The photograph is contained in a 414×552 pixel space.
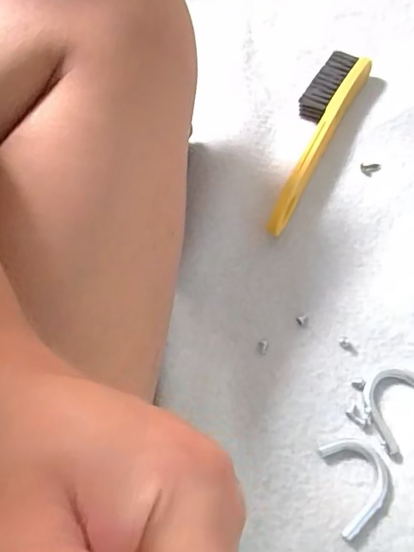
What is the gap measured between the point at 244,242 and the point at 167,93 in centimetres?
11.5

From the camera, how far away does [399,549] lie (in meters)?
0.248

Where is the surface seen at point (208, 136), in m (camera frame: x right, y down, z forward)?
(0.001, -0.104, 0.363)

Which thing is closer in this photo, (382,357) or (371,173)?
(382,357)

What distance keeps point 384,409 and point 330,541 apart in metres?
0.072

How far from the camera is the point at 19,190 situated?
0.222 meters

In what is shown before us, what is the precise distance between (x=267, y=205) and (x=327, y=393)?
13.2 centimetres

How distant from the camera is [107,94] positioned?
0.774 feet

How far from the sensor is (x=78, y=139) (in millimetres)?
230

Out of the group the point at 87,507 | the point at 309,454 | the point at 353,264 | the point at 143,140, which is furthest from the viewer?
the point at 353,264

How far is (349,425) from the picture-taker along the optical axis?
0.909 feet

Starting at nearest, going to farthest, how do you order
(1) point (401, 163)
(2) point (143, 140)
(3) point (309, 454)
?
1. (2) point (143, 140)
2. (3) point (309, 454)
3. (1) point (401, 163)

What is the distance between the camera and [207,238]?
0.330m

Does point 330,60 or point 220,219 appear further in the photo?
point 330,60

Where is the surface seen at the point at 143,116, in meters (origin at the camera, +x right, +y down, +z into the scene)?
(-0.032, -0.081, 0.248)

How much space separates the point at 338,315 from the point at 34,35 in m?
0.223

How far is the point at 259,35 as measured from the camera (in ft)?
1.339

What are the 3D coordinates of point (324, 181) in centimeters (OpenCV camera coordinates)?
(8.5, -6.8, 35.1)

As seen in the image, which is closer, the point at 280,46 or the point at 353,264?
the point at 353,264

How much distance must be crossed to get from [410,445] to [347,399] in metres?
0.039

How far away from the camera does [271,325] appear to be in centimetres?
30.4

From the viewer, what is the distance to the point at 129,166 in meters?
0.242

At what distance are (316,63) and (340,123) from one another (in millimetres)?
71
